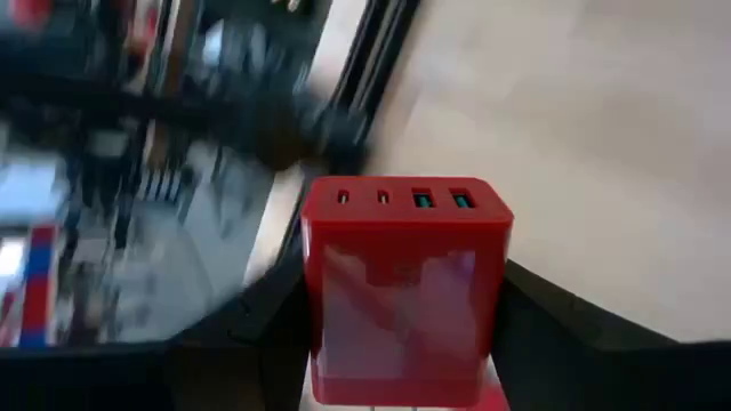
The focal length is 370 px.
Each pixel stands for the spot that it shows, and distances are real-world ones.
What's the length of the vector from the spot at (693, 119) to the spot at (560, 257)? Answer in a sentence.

The distance is about 12 cm.

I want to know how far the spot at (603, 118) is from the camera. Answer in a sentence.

It's about 27 cm away.

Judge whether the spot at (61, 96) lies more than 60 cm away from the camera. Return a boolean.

false

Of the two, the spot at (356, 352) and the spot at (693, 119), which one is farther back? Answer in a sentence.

The farther one is the spot at (693, 119).

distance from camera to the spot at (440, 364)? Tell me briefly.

Roughly 9 cm.

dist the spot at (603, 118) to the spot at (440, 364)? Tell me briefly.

Estimated: 27 cm.

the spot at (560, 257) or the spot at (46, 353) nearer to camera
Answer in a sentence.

The spot at (46, 353) is the nearer one.

